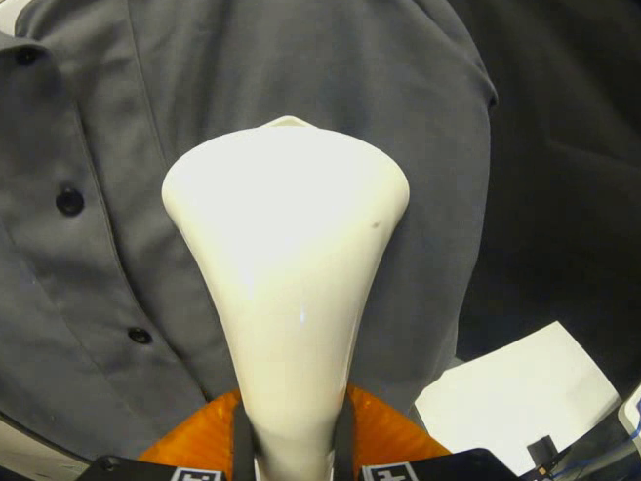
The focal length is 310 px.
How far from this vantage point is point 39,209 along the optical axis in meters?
0.116

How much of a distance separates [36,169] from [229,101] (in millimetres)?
112

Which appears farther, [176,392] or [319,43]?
[176,392]

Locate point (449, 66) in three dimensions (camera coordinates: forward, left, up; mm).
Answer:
(136, -73, 109)

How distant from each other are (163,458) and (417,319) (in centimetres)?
17.5

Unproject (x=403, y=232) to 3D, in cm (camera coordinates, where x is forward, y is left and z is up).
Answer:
(17.3, -4.7, 0.5)

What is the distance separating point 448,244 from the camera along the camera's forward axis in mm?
176

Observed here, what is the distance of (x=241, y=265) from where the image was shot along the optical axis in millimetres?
111

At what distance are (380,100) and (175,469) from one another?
7.67 inches

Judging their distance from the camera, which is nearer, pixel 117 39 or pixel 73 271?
pixel 117 39

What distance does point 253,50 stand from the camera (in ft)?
0.405

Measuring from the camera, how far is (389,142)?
15.3cm

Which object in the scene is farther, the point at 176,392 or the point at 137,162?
the point at 176,392

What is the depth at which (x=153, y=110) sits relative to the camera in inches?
4.78

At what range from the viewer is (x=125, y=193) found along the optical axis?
0.129 meters

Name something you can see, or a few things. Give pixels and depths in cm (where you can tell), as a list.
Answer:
- white garment steamer (285,225)
- grey button-up shirt (80,147): 11.3 cm

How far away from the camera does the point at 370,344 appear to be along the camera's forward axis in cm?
20.1

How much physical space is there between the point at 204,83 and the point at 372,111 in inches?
3.34
